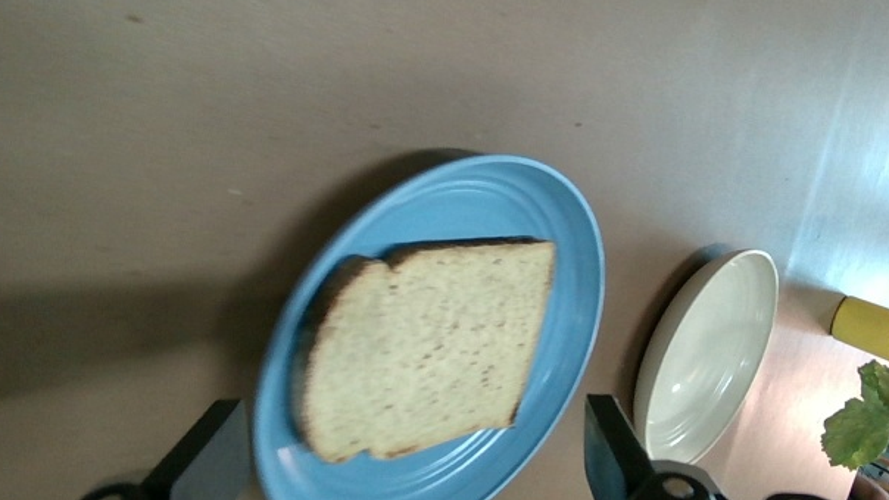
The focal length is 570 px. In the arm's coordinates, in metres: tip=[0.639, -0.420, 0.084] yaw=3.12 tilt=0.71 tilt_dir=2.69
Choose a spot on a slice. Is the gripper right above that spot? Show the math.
Slice: at (418, 350)
Where the gripper would land: (304, 302)
Error right in the picture: about 0.051 m
Error up in the picture: about -0.047 m
Picture right, in the arm's axes = (cos(yaw), sin(yaw)) = (cos(3.12), sin(3.12)) = (-1.000, 0.022)
Picture up, in the arm's axes = (-sin(yaw), cos(yaw)) = (-0.022, -1.000)
Move = error right * picture right + error up * picture up = 0.051 * (-1.000, 0.022) + (-0.047) * (-0.022, -1.000) = (-0.050, 0.048) m
Goal = tip + move = (0.639, -0.420) + (-0.050, 0.048) = (0.589, -0.372) m
Distance to move = sqrt((-0.050)^2 + 0.048^2) = 0.069 m
Lined up (within 0.02 m)? 0.069 >= 0.02, so no
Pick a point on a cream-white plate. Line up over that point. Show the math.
Cream-white plate: at (707, 346)
Where the gripper would land: (304, 302)
Error right in the picture: about 0.357 m
Error up in the picture: about -0.191 m
Picture right, in the arm's axes = (cos(yaw), sin(yaw)) = (cos(3.12), sin(3.12)) = (-1.000, 0.022)
Picture up, in the arm's axes = (-sin(yaw), cos(yaw)) = (-0.022, -1.000)
Move = error right * picture right + error up * picture up = 0.357 * (-1.000, 0.022) + (-0.191) * (-0.022, -1.000) = (-0.353, 0.199) m
Goal = tip + move = (0.639, -0.420) + (-0.353, 0.199) = (0.286, -0.221) m
Distance to move = sqrt((-0.353)^2 + 0.199^2) = 0.405 m
Lined up before moving (within 0.02 m)? 0.405 >= 0.02, so no
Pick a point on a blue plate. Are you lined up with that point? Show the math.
Blue plate: at (415, 496)
Where the gripper would land: (304, 302)
Error right in the picture: about 0.045 m
Error up in the picture: about -0.136 m
Picture right, in the arm's axes = (cos(yaw), sin(yaw)) = (cos(3.12), sin(3.12)) = (-1.000, 0.022)
Picture up, in the arm's axes = (-sin(yaw), cos(yaw)) = (-0.022, -1.000)
Move = error right * picture right + error up * picture up = 0.045 * (-1.000, 0.022) + (-0.136) * (-0.022, -1.000) = (-0.042, 0.137) m
Goal = tip + move = (0.639, -0.420) + (-0.042, 0.137) = (0.597, -0.283) m
Distance to move = sqrt((-0.042)^2 + 0.137^2) = 0.143 m
Lined up (within 0.02 m)? 0.143 >= 0.02, so no
